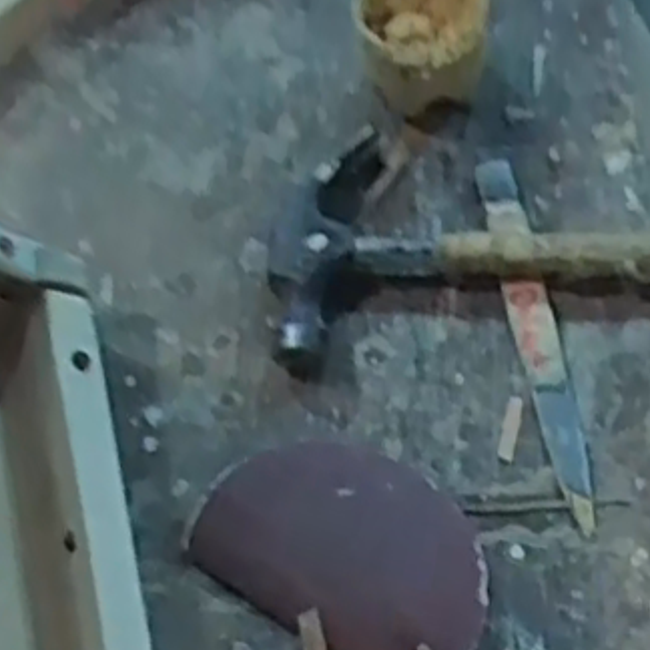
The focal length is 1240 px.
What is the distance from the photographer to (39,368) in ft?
1.62

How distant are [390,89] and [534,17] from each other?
90mm

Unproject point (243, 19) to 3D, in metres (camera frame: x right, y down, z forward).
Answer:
(-0.037, -0.143, 0.609)

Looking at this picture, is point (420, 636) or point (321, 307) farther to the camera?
point (321, 307)

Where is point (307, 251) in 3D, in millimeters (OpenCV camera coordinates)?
(-7, -30, 530)

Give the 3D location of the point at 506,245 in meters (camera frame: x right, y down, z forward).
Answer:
(0.077, -0.033, 0.526)

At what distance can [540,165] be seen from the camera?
1.842 feet

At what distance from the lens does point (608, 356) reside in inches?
20.24

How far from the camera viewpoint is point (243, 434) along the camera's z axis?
519mm

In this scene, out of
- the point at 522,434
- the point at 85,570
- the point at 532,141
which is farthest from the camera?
the point at 532,141

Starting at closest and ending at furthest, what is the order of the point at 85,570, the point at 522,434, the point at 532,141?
the point at 85,570, the point at 522,434, the point at 532,141

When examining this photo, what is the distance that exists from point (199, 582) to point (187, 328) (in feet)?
0.37

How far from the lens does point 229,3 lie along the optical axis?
61.4 centimetres

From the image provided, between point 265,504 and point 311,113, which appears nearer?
point 265,504

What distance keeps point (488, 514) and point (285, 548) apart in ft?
0.27

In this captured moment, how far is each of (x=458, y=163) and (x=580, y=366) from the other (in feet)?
0.38

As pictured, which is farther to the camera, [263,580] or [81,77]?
[81,77]

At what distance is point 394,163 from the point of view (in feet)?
1.87

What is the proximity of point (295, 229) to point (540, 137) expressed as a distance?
124mm

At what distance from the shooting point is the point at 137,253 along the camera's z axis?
559 millimetres

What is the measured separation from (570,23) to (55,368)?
29.2 centimetres

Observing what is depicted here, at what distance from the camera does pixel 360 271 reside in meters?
0.54

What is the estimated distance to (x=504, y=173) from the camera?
56.1cm
